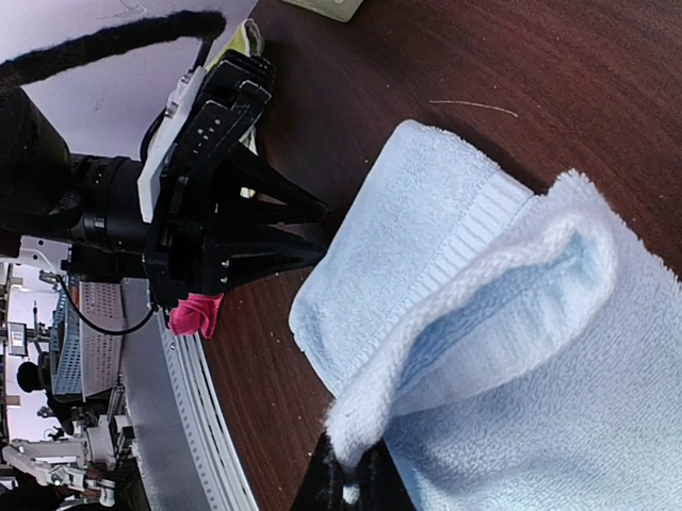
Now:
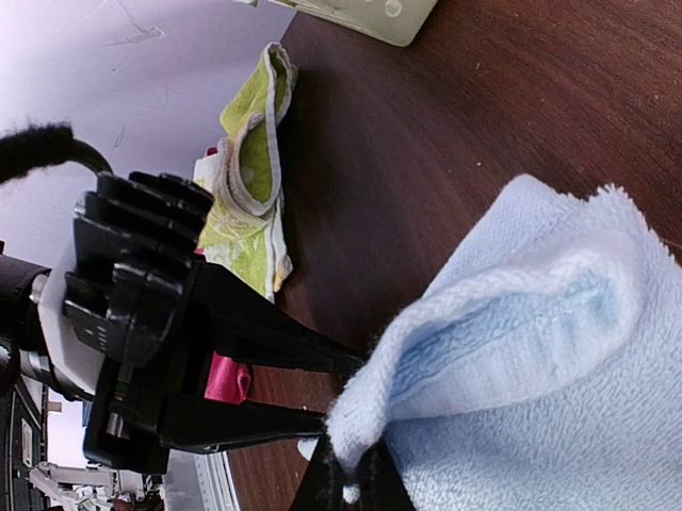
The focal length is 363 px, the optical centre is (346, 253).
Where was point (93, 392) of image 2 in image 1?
[150, 216]
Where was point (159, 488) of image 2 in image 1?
[131, 445]
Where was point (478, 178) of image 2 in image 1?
[388, 93]
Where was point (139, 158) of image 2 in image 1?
[114, 120]
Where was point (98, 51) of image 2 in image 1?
[87, 24]
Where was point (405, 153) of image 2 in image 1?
[344, 87]
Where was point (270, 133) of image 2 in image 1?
hidden
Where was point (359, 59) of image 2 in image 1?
[314, 31]
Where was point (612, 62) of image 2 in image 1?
[463, 24]
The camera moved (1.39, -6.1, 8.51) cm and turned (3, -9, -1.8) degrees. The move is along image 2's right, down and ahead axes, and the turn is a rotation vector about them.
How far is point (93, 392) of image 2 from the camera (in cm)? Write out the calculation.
Match in image 1: (150, 216)
Lens distortion: too large to triangulate
Depth by eye ≈ 10.0 cm
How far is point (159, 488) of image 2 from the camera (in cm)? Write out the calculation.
Match in image 1: (131, 445)
Lens distortion: too large to triangulate
Depth by eye ≈ 63.6 cm
